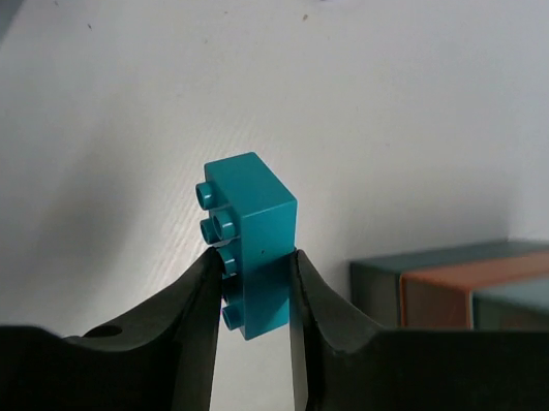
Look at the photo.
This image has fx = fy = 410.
A straight line from the cyan-blue brick at <252, 230> to the point at <504, 275> would be 9.9 inches long.
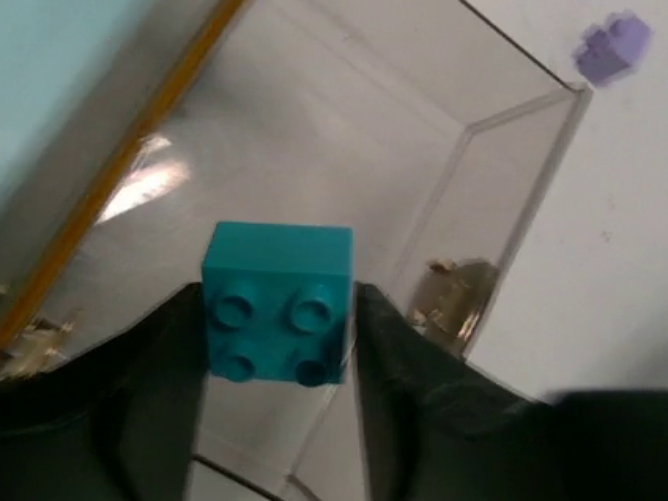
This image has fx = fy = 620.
A straight line from the point at <320, 111> to the lilac lego at <613, 48> would be 7.3 inches long.
